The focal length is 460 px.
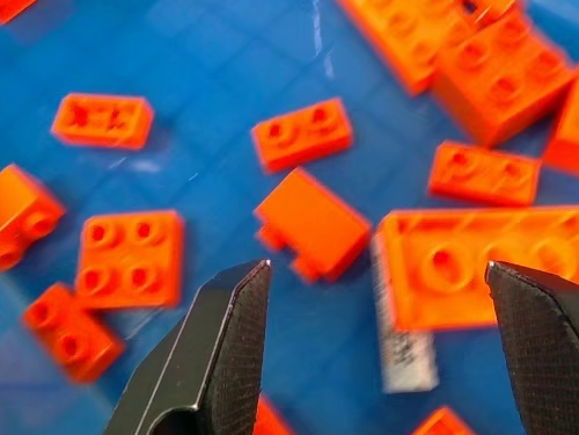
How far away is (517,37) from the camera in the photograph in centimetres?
15.1

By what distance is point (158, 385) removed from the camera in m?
0.06

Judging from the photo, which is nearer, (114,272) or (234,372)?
(234,372)

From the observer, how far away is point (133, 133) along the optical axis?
0.17 m

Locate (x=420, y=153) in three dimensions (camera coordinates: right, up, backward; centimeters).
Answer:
(4.7, 2.2, -16.1)

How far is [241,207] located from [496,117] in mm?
89

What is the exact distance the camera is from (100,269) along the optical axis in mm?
146

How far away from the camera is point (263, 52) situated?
0.619 ft

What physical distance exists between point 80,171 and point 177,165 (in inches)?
1.48

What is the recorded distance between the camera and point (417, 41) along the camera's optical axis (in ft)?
0.55

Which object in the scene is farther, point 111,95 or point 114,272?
point 111,95

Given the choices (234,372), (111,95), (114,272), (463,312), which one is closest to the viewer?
(234,372)

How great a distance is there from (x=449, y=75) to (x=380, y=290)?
3.04 inches

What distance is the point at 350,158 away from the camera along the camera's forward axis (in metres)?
0.16

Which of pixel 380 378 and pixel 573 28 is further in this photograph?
pixel 573 28

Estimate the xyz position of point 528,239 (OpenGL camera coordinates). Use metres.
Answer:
(0.069, -0.006, -0.127)

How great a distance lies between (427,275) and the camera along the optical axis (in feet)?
0.41

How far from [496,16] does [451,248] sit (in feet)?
0.32

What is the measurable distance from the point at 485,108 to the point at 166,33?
133mm

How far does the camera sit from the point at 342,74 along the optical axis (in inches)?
7.07

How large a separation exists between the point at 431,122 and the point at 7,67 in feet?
0.58

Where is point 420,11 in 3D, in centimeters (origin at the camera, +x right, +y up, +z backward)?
(5.0, 7.8, -17.4)

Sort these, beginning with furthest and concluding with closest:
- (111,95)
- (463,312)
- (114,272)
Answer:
1. (111,95)
2. (114,272)
3. (463,312)
